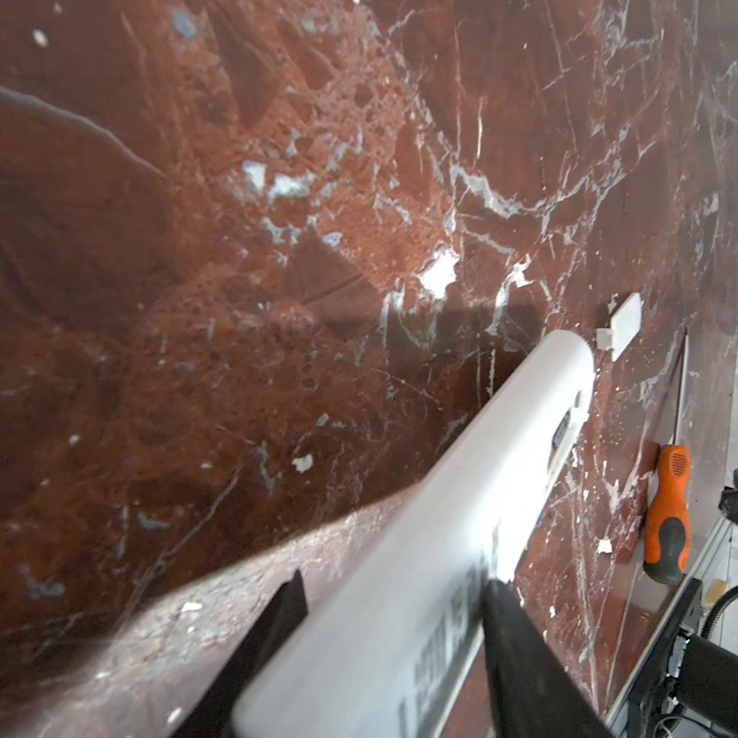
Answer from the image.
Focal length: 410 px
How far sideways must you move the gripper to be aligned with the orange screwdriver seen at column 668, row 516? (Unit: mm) 221 millimetres right
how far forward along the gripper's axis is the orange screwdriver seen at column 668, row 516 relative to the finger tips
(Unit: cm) 17.9 centimetres
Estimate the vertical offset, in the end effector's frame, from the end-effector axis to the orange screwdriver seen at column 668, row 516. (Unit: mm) 157 millimetres down
